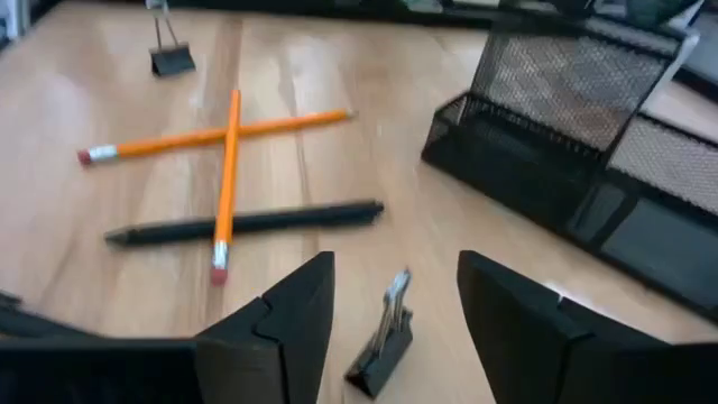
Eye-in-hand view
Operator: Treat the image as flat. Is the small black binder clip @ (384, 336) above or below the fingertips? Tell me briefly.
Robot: In the image, the small black binder clip @ (384, 336) is below the fingertips.
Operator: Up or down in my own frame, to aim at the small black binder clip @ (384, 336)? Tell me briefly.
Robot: In the picture, down.
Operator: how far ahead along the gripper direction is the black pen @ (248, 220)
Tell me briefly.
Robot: The black pen @ (248, 220): 8.1 centimeters.
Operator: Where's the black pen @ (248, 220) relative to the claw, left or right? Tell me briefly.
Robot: My answer: left.
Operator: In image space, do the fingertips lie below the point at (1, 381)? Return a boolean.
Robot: False.
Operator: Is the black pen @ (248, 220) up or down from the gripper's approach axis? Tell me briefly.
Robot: Move the gripper down.
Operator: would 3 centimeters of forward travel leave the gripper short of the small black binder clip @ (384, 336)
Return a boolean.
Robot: False
